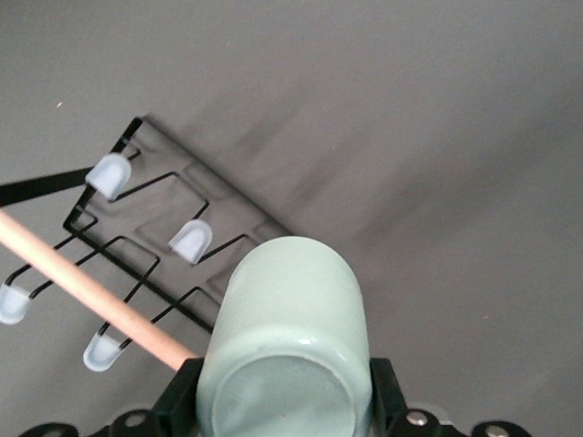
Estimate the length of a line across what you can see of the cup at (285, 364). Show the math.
True size ≈ 5.1 cm
Opposite edges: (204, 364), (368, 364)
Apparent size = 368 - 204 = 164 px
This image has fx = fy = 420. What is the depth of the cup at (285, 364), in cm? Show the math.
Depth = focal length · true size / apparent size = 420 · 5.1 / 164 = 13.1 cm
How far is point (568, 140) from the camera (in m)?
0.400
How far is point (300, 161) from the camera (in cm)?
39.5
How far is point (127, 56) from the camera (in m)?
0.369
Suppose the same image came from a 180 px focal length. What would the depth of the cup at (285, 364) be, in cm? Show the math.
Depth = focal length · true size / apparent size = 180 · 5.1 / 164 = 5.6 cm
